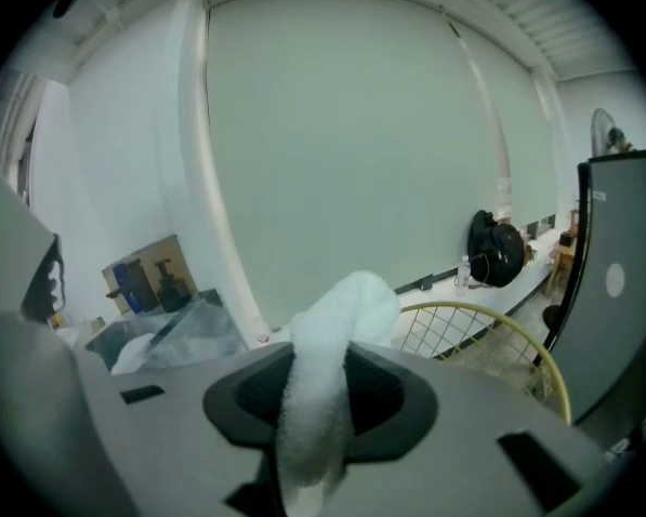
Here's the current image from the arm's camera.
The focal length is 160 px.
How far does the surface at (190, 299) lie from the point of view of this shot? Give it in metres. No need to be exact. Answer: Around 0.39 m
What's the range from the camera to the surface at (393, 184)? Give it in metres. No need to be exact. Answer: Around 0.67 m
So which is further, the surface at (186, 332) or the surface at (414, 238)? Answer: The surface at (414, 238)
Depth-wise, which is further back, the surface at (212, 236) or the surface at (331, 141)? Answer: The surface at (331, 141)
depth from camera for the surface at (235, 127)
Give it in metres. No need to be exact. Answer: Around 0.50 m
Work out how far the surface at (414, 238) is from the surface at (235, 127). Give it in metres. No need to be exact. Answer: Around 0.94 m
